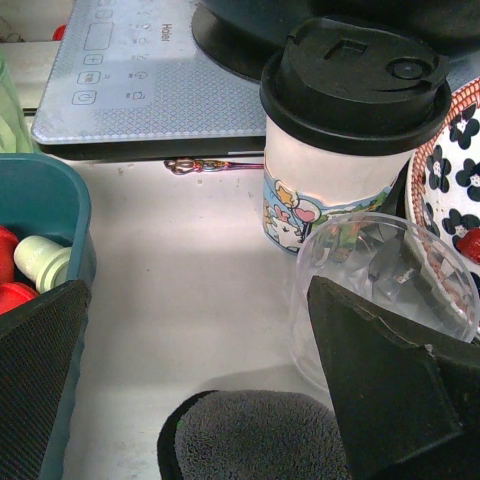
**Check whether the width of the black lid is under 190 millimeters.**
yes

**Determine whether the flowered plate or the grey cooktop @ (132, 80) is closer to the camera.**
It looks like the flowered plate is nearer.

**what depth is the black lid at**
165 millimeters.

